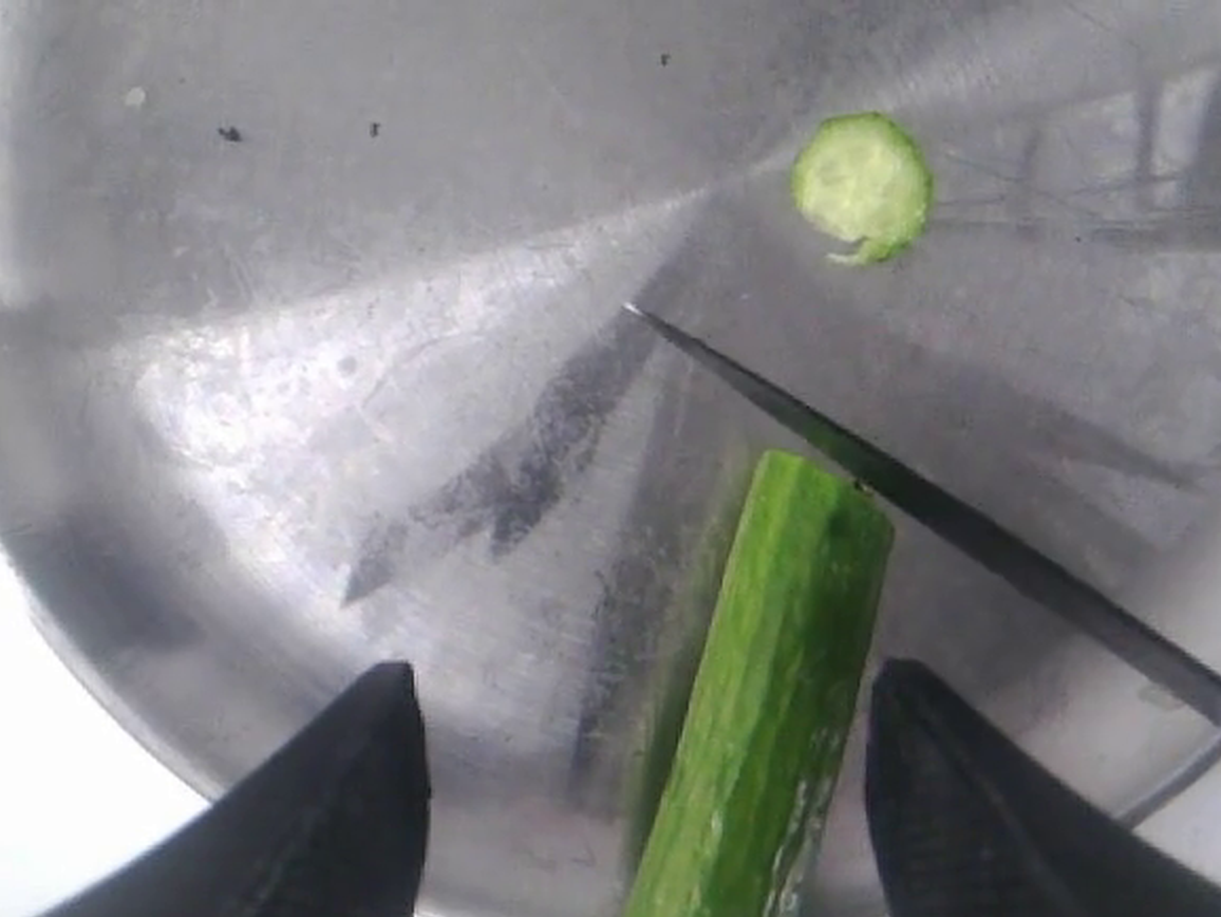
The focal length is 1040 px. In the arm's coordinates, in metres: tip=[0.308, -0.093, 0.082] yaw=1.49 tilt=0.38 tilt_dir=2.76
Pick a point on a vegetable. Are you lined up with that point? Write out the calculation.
Vegetable: pixel (765, 698)
Going straight down, the gripper lands at: (605, 650)
Gap right in the image ≈ 0.017 m
Gap up in the image ≈ 0.000 m
Image right, in the arm's axes = (cos(yaw), sin(yaw)) = (cos(1.49), sin(1.49)) = (0.081, 0.997)
Image up, in the arm's axes = (-sin(yaw), cos(yaw)) = (-0.997, 0.081)
Move = gap right × image right + gap up × image up = 0.017 × (0.081, 0.997) + 0.000 × (-0.997, 0.081) = (0.001, 0.017) m
Goal = tip + move = (0.308, -0.093) + (0.001, 0.017) = (0.309, -0.076) m
Length of the move = √(0.001² + 0.017²) = 0.017 m
Lined up (within 0.02 m)? 0.017 < 0.02, so yes
